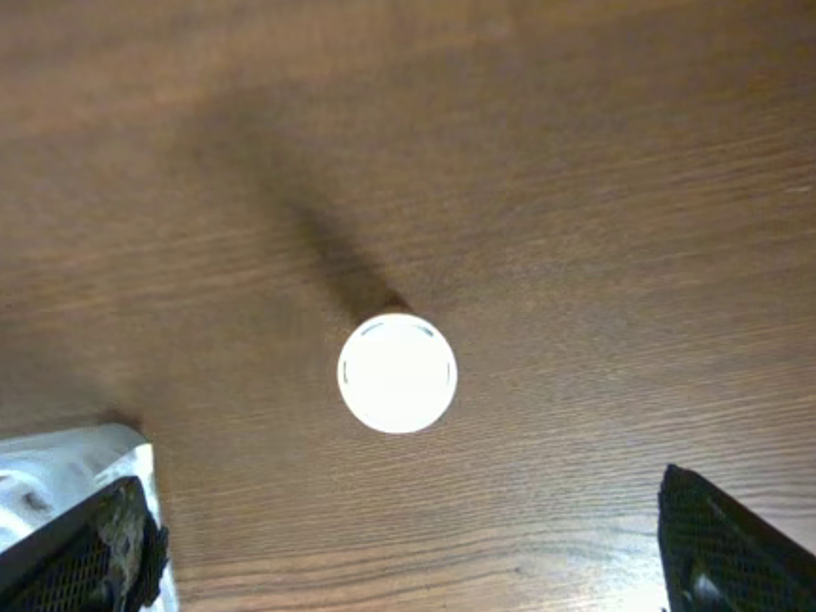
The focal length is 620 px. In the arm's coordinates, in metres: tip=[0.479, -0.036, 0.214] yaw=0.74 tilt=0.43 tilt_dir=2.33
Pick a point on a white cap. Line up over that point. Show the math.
White cap: at (395, 373)
Where the gripper would land: (383, 407)
Error right in the picture ≈ 0.004 m
Error up in the picture ≈ 0.010 m
Picture right, in the arm's axes = (cos(yaw), sin(yaw)) = (cos(0.74), sin(0.74)) = (0.738, 0.674)
Picture up, in the arm's axes = (-sin(yaw), cos(yaw)) = (-0.674, 0.738)
Move = error right * picture right + error up * picture up = 0.004 * (0.738, 0.674) + 0.010 * (-0.674, 0.738) = (-0.004, 0.010) m
New position = tip + move = (0.479, -0.036) + (-0.004, 0.010) = (0.475, -0.026) m
Length of the move = sqrt((-0.004)^2 + 0.010^2) = 0.011 m
Lined up before the move (within 0.02 m)? 0.011 < 0.02, so yes
